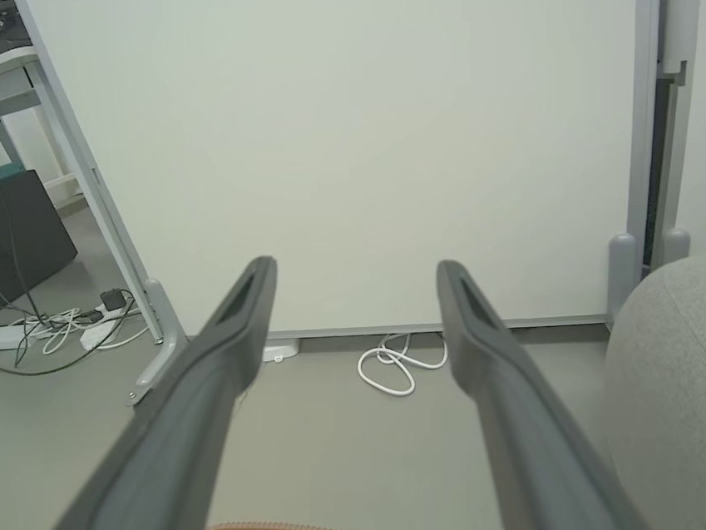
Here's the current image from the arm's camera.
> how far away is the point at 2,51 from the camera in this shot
81.0 centimetres
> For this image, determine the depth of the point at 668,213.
62.6 centimetres
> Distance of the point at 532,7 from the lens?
53.1 centimetres
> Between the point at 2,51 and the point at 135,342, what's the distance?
77.2 centimetres
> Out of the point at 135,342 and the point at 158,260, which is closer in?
the point at 158,260
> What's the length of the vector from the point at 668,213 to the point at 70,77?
106.2 centimetres
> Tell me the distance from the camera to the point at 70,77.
72.6 centimetres
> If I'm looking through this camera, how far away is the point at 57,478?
78.4 centimetres
